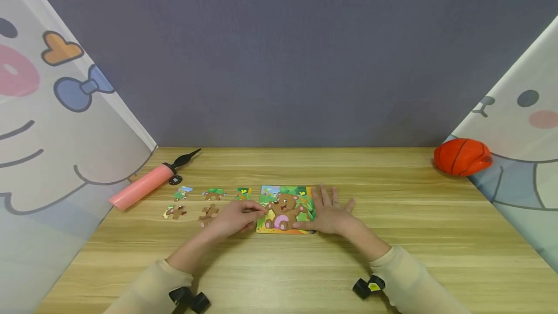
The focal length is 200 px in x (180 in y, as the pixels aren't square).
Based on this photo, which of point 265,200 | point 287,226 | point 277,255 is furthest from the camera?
point 265,200

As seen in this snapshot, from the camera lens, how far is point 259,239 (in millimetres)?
453

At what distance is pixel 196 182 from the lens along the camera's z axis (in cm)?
58.2

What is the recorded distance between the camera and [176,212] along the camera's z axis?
506 millimetres

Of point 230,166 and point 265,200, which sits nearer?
point 265,200

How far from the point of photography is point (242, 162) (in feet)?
2.064

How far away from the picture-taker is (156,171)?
0.561 meters

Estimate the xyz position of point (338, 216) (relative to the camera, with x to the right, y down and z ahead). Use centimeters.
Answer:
(12.5, 14.3, 42.5)

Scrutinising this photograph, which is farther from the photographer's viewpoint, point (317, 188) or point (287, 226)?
point (317, 188)

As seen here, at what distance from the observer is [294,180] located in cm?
58.0

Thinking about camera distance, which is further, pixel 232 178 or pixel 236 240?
pixel 232 178

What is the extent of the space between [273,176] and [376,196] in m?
0.292

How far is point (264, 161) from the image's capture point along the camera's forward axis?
2.064 feet

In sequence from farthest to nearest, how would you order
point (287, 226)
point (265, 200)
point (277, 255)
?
point (265, 200)
point (287, 226)
point (277, 255)

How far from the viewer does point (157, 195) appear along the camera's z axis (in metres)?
0.547

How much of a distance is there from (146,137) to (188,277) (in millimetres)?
501

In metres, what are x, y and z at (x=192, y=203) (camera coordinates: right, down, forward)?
(-0.236, 0.139, 0.526)

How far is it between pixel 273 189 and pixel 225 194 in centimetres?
13.2

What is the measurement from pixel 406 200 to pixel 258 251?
1.323ft

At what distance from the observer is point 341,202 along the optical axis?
20.50 inches

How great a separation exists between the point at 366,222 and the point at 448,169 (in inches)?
12.19

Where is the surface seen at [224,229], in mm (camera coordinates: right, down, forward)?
(-109, 156, 380)

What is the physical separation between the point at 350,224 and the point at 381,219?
14.2cm
